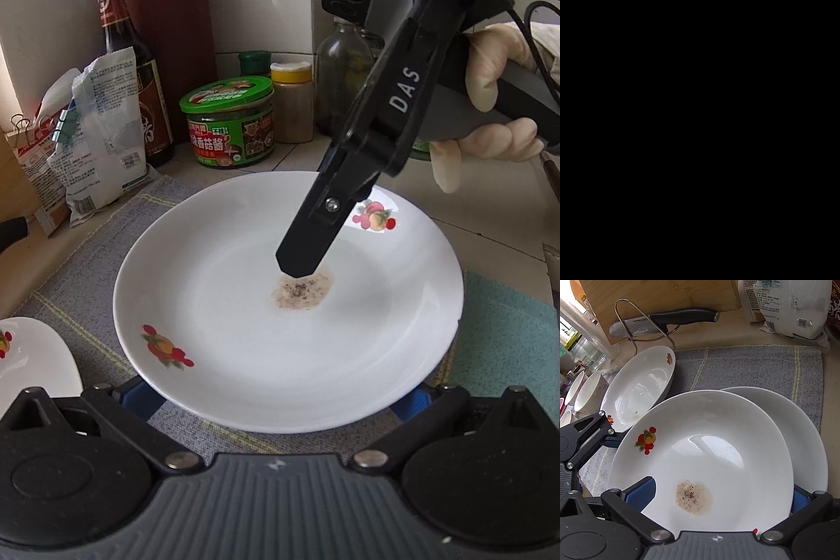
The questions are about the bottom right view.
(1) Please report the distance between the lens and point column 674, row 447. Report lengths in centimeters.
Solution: 18.3
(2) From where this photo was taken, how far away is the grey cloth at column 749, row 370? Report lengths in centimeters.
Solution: 23.9
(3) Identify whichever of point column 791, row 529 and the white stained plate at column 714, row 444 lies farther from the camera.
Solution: white stained plate at column 714, row 444
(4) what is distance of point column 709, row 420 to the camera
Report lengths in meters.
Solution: 0.171
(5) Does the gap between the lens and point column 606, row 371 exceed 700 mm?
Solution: Nope.
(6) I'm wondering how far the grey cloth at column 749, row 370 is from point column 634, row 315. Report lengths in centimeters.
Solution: 25.6
